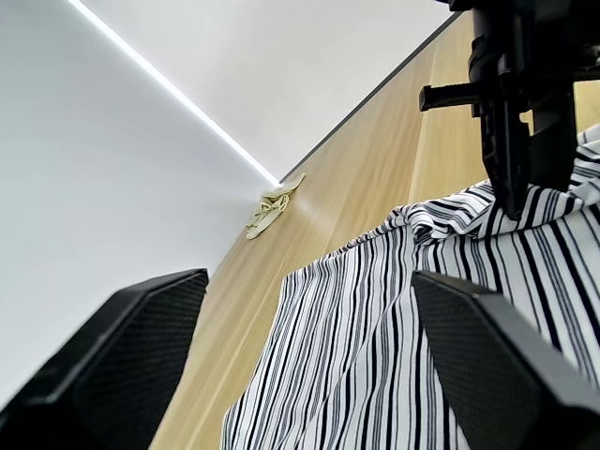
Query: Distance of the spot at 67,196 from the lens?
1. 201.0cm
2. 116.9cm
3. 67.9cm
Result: 3
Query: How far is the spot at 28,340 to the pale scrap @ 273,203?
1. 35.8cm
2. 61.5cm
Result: 2
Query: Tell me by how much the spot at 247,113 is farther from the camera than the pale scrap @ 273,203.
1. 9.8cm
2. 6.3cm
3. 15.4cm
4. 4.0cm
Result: 3
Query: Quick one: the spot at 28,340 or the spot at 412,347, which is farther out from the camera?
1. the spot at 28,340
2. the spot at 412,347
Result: 1
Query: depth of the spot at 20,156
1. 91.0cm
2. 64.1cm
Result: 2
